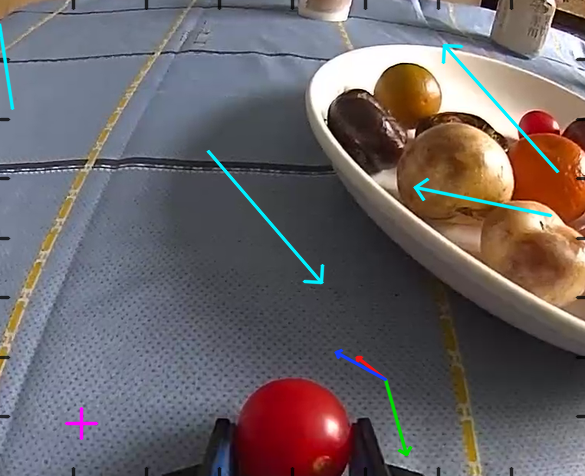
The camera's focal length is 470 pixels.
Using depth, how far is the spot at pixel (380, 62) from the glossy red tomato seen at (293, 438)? 23.6 centimetres
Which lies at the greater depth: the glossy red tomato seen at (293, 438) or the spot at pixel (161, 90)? the spot at pixel (161, 90)
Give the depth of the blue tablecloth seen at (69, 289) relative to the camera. 16.1 centimetres
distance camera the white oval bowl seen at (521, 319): 13.3 centimetres
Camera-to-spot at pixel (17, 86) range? 29.4 centimetres
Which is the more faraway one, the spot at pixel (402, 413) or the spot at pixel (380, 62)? the spot at pixel (380, 62)
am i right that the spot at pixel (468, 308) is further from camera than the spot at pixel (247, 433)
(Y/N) Y
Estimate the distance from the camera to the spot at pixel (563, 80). 44.4 centimetres
